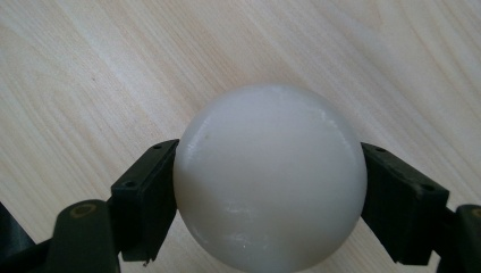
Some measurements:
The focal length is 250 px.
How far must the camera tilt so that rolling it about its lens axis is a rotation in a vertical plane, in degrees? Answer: 86
